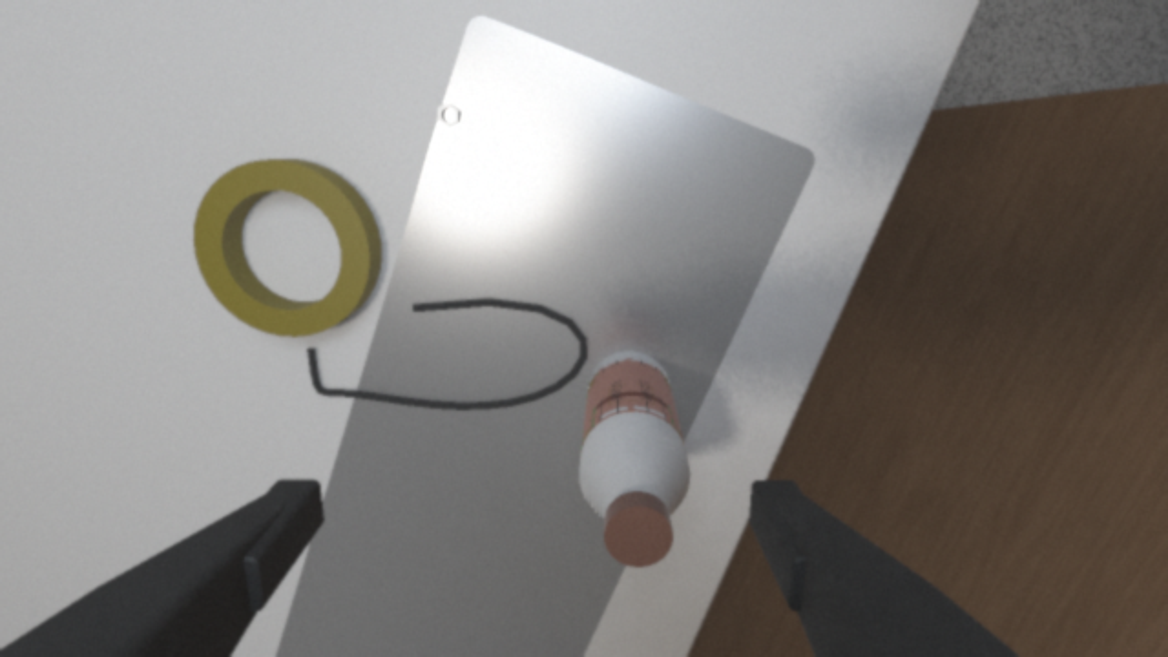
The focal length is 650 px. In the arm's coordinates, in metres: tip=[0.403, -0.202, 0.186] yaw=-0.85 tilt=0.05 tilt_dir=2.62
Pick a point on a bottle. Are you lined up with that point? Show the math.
Bottle: pixel (634, 457)
Going straight down, the gripper lands at: (585, 275)
Gap right in the image: about 0.029 m
Gap up in the image: about -0.060 m
Image right, in the arm's axes = (cos(yaw), sin(yaw)) = (cos(-0.85), sin(-0.85)) = (0.660, -0.751)
Image up, in the arm's axes = (-sin(yaw), cos(yaw)) = (0.751, 0.660)
Move = gap right * image right + gap up * image up = 0.029 * (0.660, -0.751) + (-0.060) * (0.751, 0.660) = (-0.026, -0.061) m
Goal = tip + move = (0.403, -0.202) + (-0.026, -0.061) = (0.377, -0.263) m
Length of the move = sqrt((-0.026)^2 + (-0.061)^2) = 0.066 m
Lined up (within 0.02 m)? 0.066 >= 0.02, so no
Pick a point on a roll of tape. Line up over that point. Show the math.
Roll of tape: pixel (236, 271)
Going straight down, the gripper lands at: (585, 275)
Gap right in the image: about -0.226 m
Gap up in the image: about 0.004 m
Image right, in the arm's axes = (cos(yaw), sin(yaw)) = (cos(-0.85), sin(-0.85)) = (0.660, -0.751)
Image up, in the arm's axes = (-sin(yaw), cos(yaw)) = (0.751, 0.660)
Move = gap right * image right + gap up * image up = -0.226 * (0.660, -0.751) + 0.004 * (0.751, 0.660) = (-0.146, 0.172) m
Goal = tip + move = (0.403, -0.202) + (-0.146, 0.172) = (0.257, -0.030) m
Length of the move = sqrt((-0.146)^2 + 0.172^2) = 0.226 m
Lined up already (within 0.02 m)? 0.226 >= 0.02, so no
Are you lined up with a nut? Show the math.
Nut: pixel (442, 112)
Going straight down, the gripper lands at: (585, 275)
Gap right in the image: about -0.088 m
Gap up in the image: about 0.103 m
Image right, in the arm's axes = (cos(yaw), sin(yaw)) = (cos(-0.85), sin(-0.85)) = (0.660, -0.751)
Image up, in the arm's axes = (-sin(yaw), cos(yaw)) = (0.751, 0.660)
Move = gap right * image right + gap up * image up = -0.088 * (0.660, -0.751) + 0.103 * (0.751, 0.660) = (0.019, 0.134) m
Goal = tip + move = (0.403, -0.202) + (0.019, 0.134) = (0.422, -0.068) m
Length of the move = sqrt(0.019^2 + 0.134^2) = 0.135 m
Lined up (within 0.02 m)? 0.135 >= 0.02, so no
